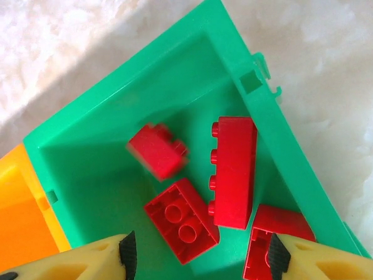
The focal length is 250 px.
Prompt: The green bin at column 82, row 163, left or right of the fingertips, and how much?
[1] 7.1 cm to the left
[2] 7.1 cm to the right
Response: 1

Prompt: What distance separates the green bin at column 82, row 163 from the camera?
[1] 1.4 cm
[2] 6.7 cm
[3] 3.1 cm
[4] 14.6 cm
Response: 4

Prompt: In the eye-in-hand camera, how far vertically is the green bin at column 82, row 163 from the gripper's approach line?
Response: 0.4 cm up

